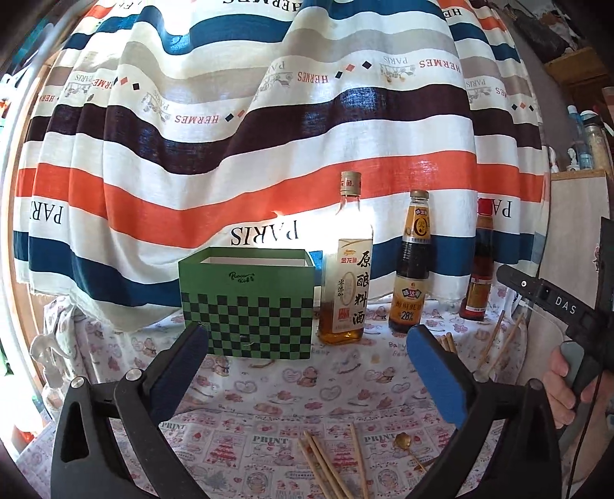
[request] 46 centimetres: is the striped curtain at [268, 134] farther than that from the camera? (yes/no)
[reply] No.
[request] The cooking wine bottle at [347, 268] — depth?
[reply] 32.4 centimetres.
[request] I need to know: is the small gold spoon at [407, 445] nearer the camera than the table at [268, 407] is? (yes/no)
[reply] Yes.
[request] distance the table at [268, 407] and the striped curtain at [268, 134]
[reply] 43.3 centimetres.
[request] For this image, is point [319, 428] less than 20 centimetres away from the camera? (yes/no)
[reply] No.
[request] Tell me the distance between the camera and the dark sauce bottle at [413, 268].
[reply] 36.2 centimetres.
